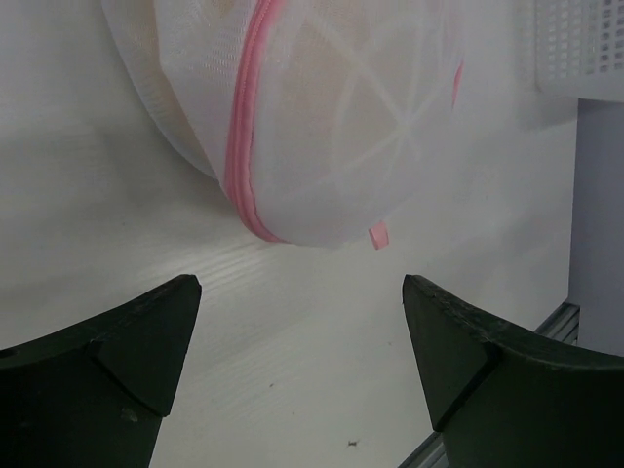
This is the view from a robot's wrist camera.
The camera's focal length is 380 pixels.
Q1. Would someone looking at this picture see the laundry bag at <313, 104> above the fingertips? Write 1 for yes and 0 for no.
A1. 1

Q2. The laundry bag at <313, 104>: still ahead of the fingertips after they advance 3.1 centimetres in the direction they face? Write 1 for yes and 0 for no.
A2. 1

